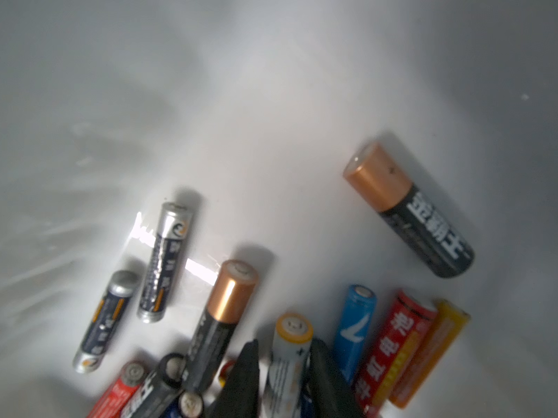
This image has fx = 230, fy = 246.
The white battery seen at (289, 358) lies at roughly 3 inches from the camera.
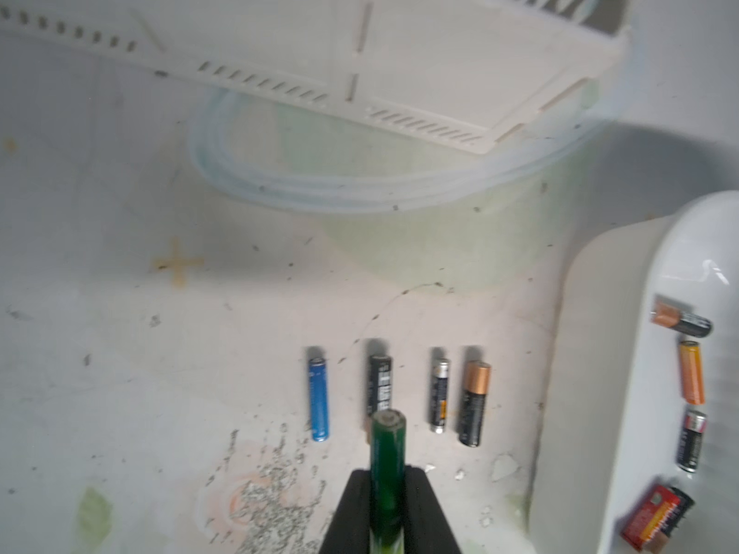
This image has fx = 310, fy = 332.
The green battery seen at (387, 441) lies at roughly 3 inches from the camera.
